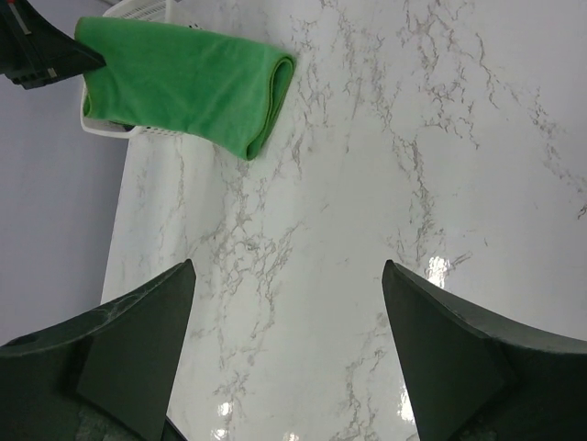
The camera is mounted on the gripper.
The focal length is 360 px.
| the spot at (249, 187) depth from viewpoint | 0.477 meters. |
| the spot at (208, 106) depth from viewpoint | 0.483 meters. |
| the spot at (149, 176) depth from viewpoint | 0.685 meters. |
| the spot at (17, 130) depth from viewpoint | 0.687 meters. |
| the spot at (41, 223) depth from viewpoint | 0.742 meters. |
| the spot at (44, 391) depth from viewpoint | 0.060 meters. |
